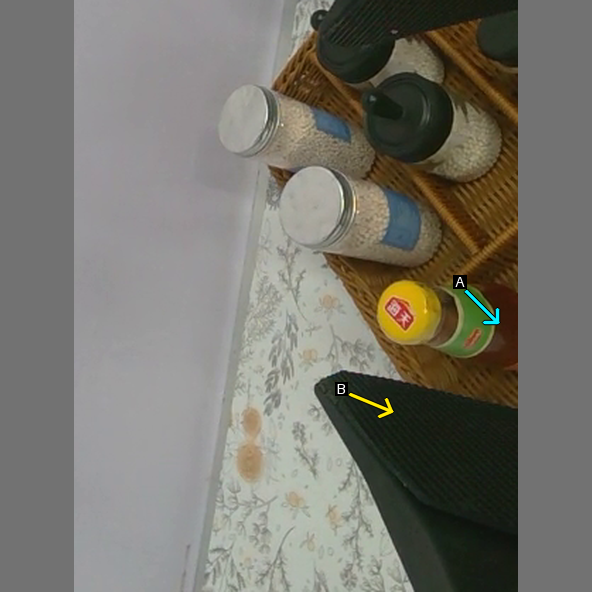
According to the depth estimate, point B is 5 inches from the camera.
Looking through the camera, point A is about 14 inches away.
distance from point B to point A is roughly 10 inches
